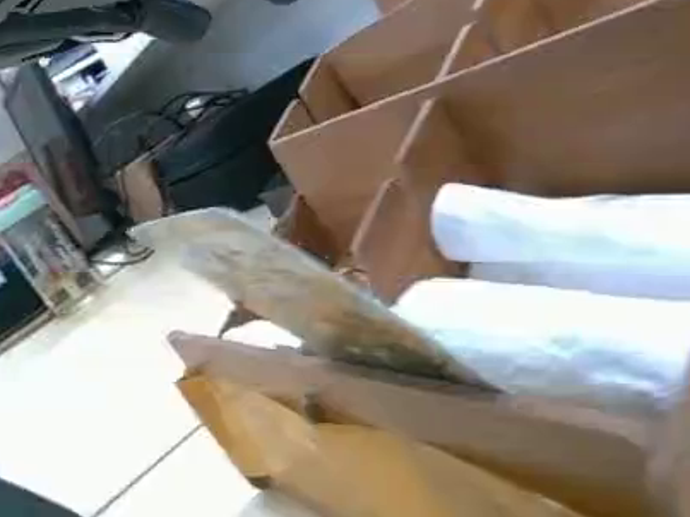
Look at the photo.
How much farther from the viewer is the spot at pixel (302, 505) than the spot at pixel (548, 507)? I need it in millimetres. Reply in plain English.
I'd say 134 mm.

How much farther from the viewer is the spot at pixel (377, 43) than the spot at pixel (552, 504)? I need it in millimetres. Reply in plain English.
I'd say 154 mm.

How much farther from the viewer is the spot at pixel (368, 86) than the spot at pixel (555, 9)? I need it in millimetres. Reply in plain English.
I'd say 78 mm.

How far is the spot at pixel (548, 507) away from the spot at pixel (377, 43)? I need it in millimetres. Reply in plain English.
Straight line: 193 mm.

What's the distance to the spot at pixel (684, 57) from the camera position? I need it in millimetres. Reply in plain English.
I'd estimate 139 mm.

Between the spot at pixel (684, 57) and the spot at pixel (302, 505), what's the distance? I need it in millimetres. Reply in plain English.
My estimate is 178 mm.

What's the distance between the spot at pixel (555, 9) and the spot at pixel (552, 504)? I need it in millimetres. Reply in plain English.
Just about 145 mm.

